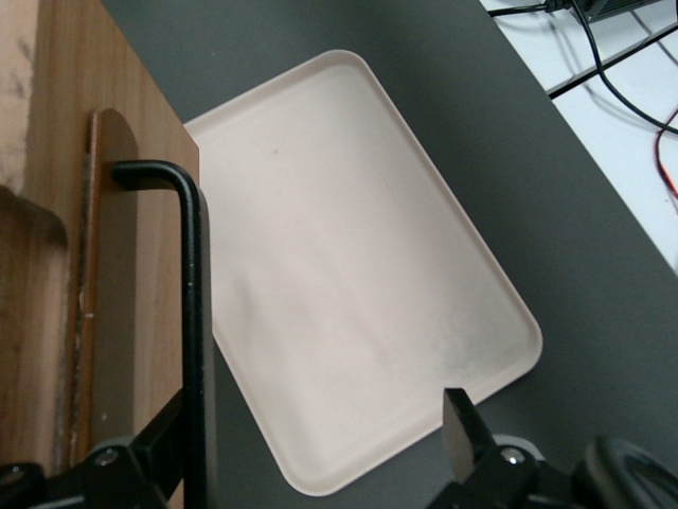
Distance from the claw tips to the handle bar near column 192, row 319 is estimated at 6 cm.
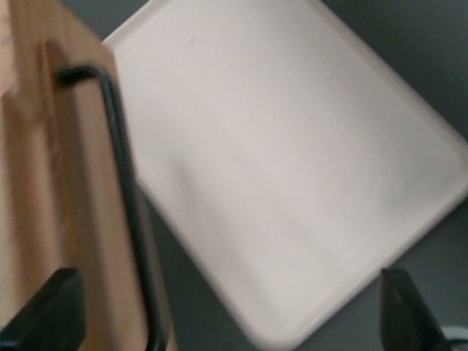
Distance from the claw tips to the handle near column 124, row 183 is estimated at 13 cm.
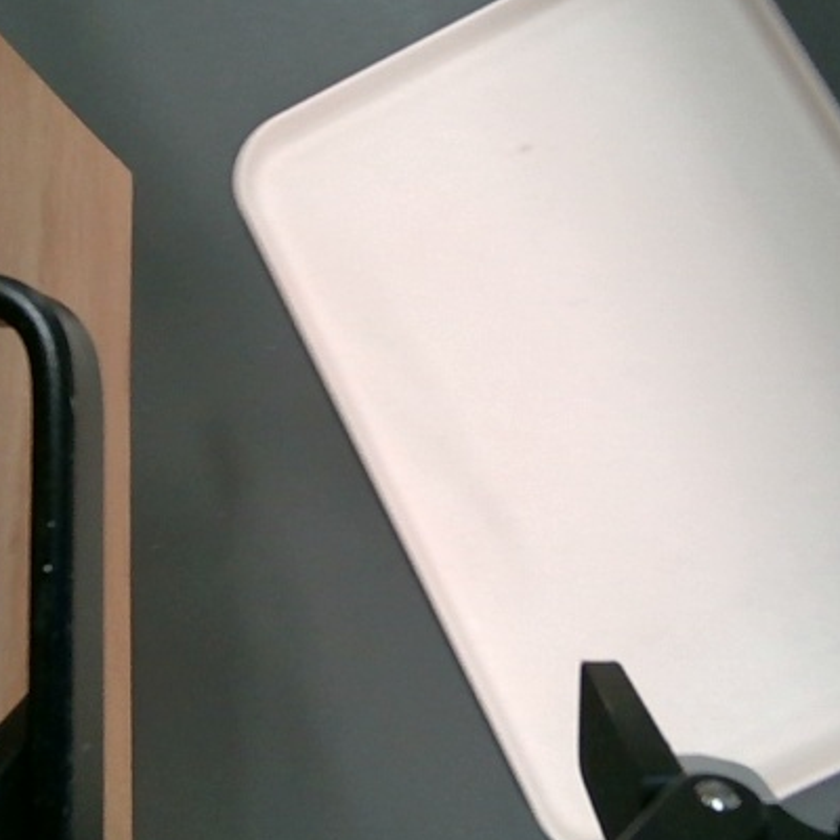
Distance from the claw tips to the handle near column 61, row 523 is estimated at 6 cm.
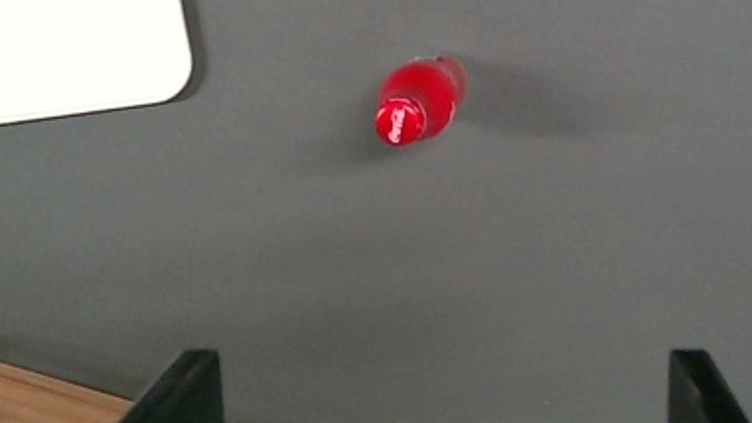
Distance from the claw tips to the red bottle near column 417, row 103 is estimated at 32 cm.
